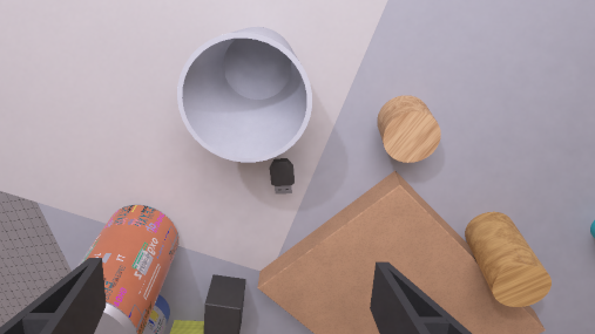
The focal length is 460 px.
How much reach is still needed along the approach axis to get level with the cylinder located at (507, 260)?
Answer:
It's 16.6 centimetres.
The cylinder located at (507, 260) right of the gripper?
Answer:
yes
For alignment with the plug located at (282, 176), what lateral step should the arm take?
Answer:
It comes to 3.1 centimetres to the right.
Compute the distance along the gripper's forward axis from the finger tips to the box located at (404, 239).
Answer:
21.0 centimetres more.
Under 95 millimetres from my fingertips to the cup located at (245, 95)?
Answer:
no
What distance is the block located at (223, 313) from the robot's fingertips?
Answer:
Close to 28.7 centimetres.
